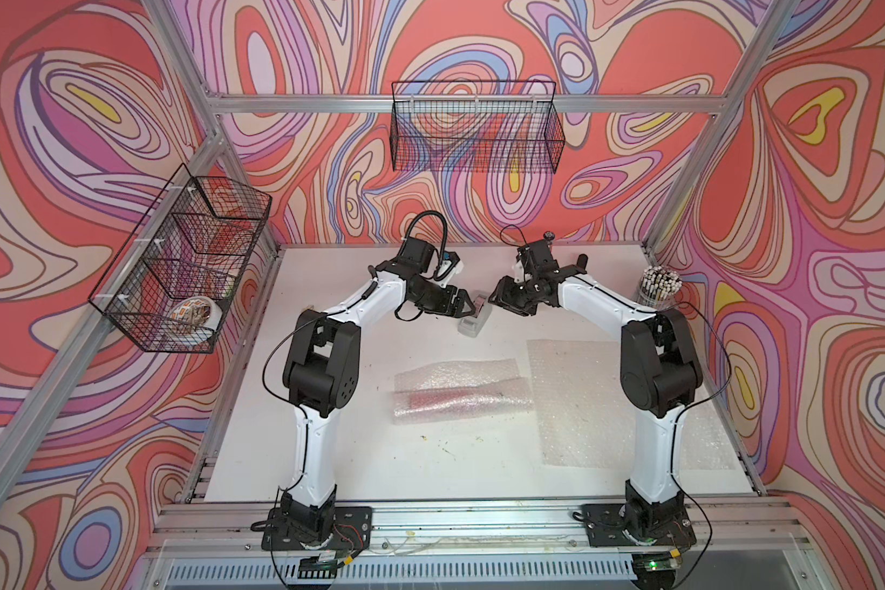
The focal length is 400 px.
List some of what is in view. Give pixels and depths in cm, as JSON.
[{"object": "tape roll in basket", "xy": [204, 311], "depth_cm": 72.7}, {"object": "aluminium front rail", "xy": [538, 548], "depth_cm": 73.4}]
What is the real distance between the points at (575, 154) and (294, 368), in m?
0.865
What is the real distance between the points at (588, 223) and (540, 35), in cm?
56.8
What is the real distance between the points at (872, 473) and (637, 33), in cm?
88.5
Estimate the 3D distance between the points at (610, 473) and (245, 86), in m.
1.156
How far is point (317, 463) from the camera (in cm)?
60.5
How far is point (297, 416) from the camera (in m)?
0.585
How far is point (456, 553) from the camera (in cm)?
73.2
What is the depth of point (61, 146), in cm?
58.1
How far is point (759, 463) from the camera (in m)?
0.853
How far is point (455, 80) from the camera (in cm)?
90.3
